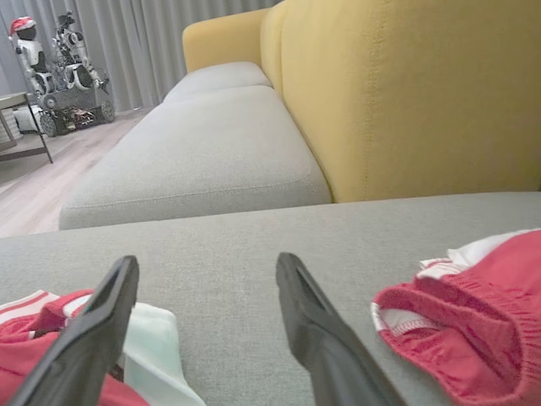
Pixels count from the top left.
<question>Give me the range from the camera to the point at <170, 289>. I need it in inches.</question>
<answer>about 12.2 inches</answer>
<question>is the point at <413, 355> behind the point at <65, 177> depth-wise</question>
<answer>no</answer>
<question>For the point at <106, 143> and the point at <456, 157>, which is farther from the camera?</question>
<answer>the point at <106, 143></answer>
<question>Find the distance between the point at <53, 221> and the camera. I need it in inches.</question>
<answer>about 52.8 inches</answer>
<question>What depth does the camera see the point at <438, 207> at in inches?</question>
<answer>about 18.0 inches</answer>
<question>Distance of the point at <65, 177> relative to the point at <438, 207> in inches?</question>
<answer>about 77.7 inches</answer>
